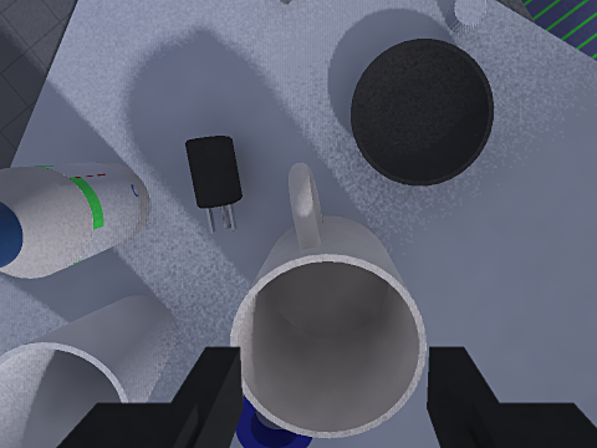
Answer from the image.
Q1. Along the viewing direction, how far away is the cup at column 67, row 382? Give it in cm. Answer in JSON.
A1. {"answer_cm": 25.7}

Q2. is the mug at column 327, row 326 further away than 50 cm from cam
Answer in JSON.
A2. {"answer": false}

Q3. Please tell me the depth of the bowl at column 422, row 112 as seen from the camera. Give it in cm. Answer in JSON.
A3. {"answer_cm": 25.5}

Q4. Find the distance between the plug at column 214, row 177 and the camera. Give it in cm. Answer in JSON.
A4. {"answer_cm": 23.8}

Q5. Depth check: which is nearer the camera, the bottle at column 39, row 219 or the cap at column 465, row 15? Answer in JSON.
A5. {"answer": "bottle"}

Q6. Is the camera more than 10 cm away from pixel column 69, row 191? Answer in JSON.
A6. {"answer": true}

